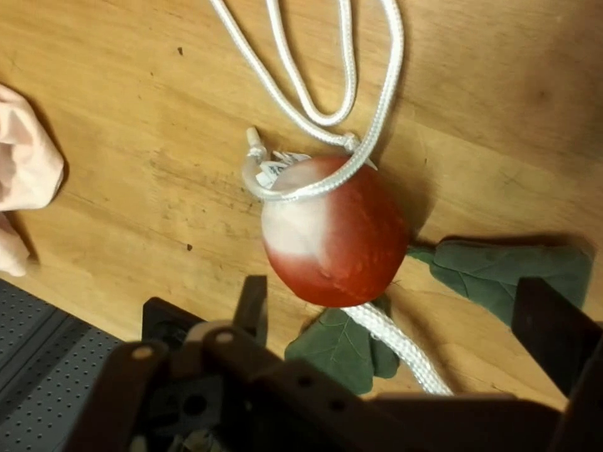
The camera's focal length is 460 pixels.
Which is closer to where the photo was taken from, the surface at column 162, row 29 or the surface at column 526, row 123? The surface at column 526, row 123
Which is closer to where the photo was taken from, the surface at column 294, row 382 or the surface at column 494, row 183? The surface at column 294, row 382
Which is closer to where the photo was taken from, the surface at column 600, row 317 or the radish at pixel column 356, row 250? The radish at pixel column 356, row 250
Which is closer to where the photo was taken from, the surface at column 270, row 292 or the surface at column 378, row 116? The surface at column 378, row 116
How far is the radish at pixel column 356, row 250 to the surface at column 162, row 29? 7 inches
How far is the surface at column 270, row 292 to the surface at column 378, row 116? 7 inches
